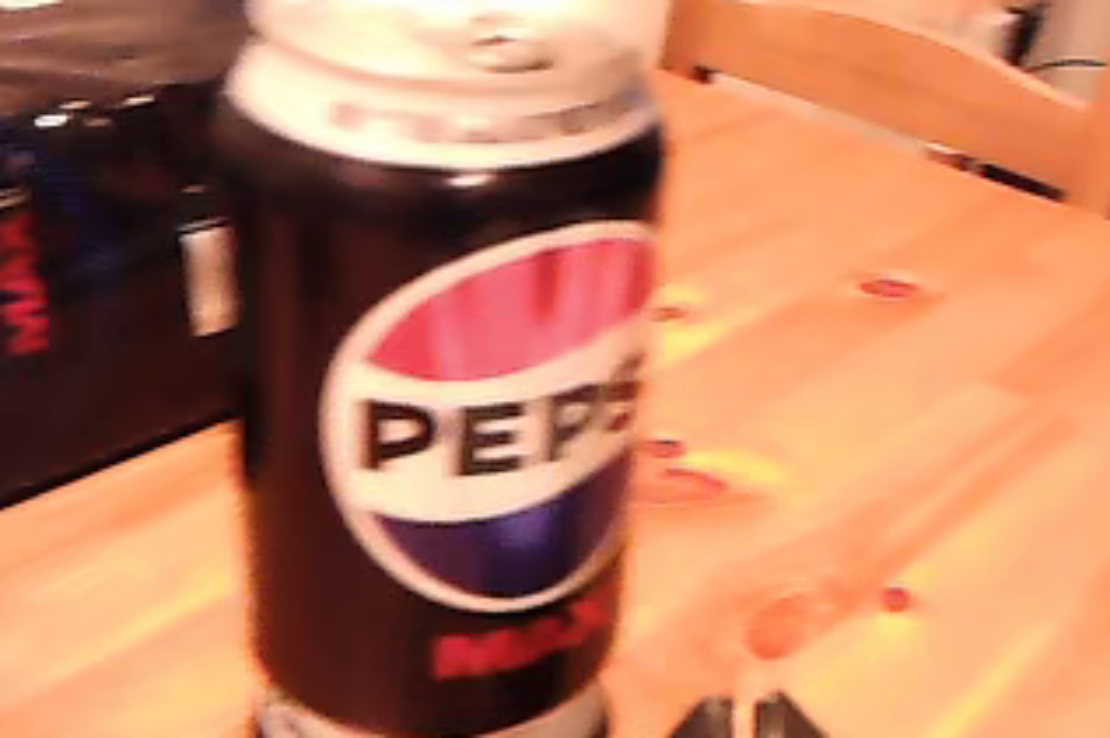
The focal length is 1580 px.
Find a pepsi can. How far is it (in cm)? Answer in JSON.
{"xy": [435, 134], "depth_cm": 20.2}
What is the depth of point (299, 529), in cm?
23.3
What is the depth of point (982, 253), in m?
0.743
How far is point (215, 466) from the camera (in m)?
0.528
